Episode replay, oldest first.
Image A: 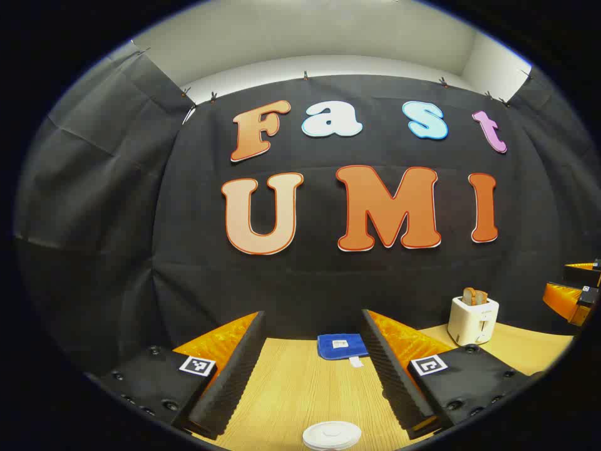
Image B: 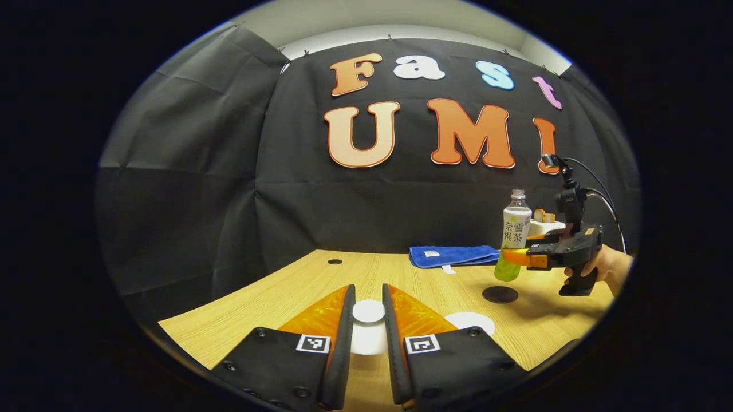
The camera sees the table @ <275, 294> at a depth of 35.8 centimeters.
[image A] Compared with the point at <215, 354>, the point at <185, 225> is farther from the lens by 62.6 centimeters.
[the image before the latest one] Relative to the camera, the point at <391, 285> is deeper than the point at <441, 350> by 52.9 centimeters.
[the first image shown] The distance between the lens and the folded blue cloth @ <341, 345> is 55.5 centimeters.
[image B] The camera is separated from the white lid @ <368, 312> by 10.4 centimeters.
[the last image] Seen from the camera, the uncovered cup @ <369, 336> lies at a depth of 8.4 centimeters.
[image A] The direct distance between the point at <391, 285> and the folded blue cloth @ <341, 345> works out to 29.0 centimeters.
